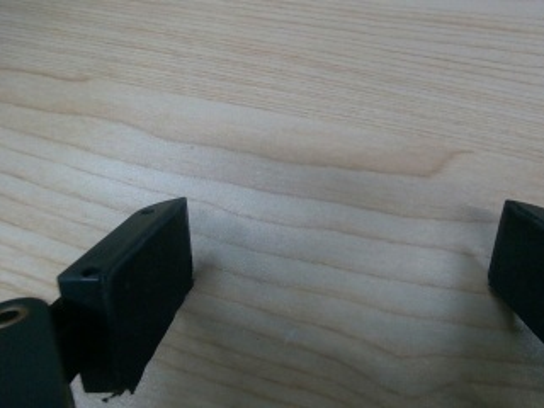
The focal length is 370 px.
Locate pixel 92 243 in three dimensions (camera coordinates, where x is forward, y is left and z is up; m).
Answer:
(0.109, 0.051, -0.011)

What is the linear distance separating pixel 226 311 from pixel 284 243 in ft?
0.079

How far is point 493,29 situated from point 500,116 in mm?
45

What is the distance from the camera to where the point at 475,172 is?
0.111 metres

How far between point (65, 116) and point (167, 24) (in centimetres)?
5.5

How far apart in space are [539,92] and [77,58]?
0.171 metres

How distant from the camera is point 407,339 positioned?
9.0cm

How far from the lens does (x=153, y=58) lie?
0.473 ft

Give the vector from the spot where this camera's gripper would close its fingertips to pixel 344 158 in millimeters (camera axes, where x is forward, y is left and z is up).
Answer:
(5, -5, 21)

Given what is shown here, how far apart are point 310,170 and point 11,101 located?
110 mm

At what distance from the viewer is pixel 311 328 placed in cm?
9.4

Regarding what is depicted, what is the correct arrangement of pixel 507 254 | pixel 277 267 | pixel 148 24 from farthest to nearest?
pixel 148 24 → pixel 277 267 → pixel 507 254

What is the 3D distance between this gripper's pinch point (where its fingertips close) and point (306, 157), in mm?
24

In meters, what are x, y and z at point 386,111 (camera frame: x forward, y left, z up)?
(0.124, -0.040, 0.032)

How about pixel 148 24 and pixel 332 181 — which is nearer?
pixel 332 181

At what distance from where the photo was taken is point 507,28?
5.44 inches

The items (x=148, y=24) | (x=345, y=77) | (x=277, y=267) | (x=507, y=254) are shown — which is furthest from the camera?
(x=148, y=24)

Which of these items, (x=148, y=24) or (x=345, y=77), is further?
(x=148, y=24)

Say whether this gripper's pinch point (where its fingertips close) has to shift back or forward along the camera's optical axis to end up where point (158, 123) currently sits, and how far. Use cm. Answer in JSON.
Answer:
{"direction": "forward", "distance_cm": 1.8}

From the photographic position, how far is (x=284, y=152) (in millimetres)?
120

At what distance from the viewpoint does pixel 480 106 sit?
0.122 metres

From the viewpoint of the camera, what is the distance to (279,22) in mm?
149

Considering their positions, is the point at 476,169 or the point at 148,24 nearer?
the point at 476,169

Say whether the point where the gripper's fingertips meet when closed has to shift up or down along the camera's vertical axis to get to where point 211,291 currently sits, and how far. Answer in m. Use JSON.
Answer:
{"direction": "down", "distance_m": 0.017}

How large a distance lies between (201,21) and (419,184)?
0.109 meters

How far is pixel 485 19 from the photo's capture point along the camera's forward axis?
14.1cm

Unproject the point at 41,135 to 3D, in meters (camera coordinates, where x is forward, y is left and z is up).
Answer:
(0.131, 0.077, 0.023)
